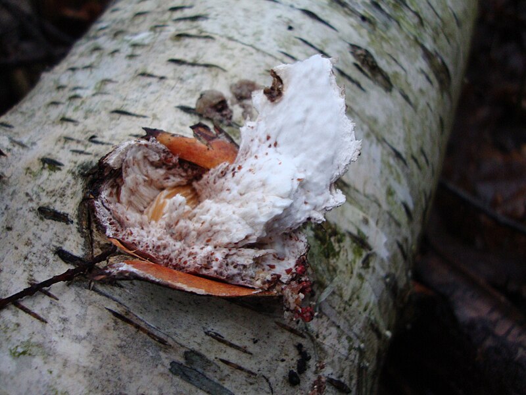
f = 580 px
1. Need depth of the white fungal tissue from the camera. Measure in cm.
13.1
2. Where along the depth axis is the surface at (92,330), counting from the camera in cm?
12.3
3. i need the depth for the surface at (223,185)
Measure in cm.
13.4
